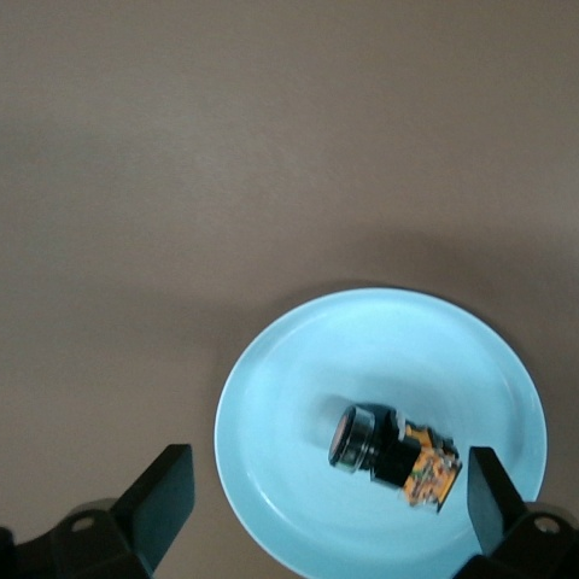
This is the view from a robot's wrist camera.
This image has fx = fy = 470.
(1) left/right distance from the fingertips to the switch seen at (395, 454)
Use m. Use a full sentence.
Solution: The left/right displacement of the switch seen at (395, 454) relative to the tool tip is 0.029 meters right.
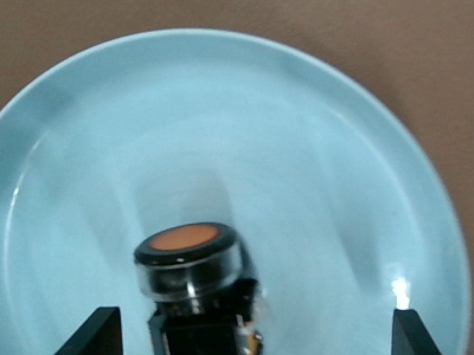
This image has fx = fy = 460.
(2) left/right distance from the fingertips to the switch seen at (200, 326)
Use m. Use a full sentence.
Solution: The left/right displacement of the switch seen at (200, 326) relative to the tool tip is 0.017 meters left.
